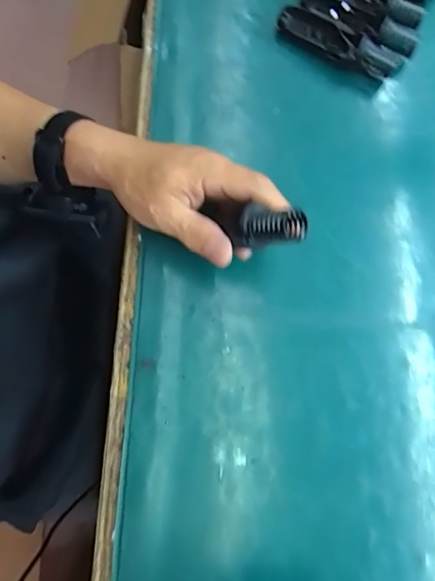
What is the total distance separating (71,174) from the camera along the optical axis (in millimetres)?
354

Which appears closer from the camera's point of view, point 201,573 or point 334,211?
point 201,573

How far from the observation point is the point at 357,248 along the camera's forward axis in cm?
39.2

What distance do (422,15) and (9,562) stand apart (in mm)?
955

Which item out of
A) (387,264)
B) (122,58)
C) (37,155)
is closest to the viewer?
(37,155)

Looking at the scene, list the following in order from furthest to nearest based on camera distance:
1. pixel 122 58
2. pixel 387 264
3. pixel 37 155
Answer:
1. pixel 122 58
2. pixel 387 264
3. pixel 37 155

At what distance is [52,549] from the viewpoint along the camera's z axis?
39.78 inches

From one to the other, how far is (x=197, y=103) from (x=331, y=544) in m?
0.372

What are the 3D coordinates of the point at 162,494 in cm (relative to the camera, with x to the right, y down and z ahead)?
(-4.0, 14.2, 36.3)

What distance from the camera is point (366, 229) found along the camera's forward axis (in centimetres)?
39.5

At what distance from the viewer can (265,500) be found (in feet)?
1.205

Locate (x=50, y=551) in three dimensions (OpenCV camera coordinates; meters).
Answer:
(-0.332, 0.497, 1.008)

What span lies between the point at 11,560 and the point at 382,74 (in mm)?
885

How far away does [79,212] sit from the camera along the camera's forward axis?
37.4 centimetres

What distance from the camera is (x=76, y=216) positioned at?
0.374 metres

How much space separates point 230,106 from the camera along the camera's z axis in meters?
0.400

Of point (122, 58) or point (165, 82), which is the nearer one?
point (165, 82)

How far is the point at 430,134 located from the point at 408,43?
8.9cm

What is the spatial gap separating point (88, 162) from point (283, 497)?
0.292 meters

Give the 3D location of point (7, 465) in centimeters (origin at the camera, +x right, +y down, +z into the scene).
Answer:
(-19.7, 15.5, 46.0)

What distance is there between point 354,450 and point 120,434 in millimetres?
178

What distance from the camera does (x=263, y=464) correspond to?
36.3cm
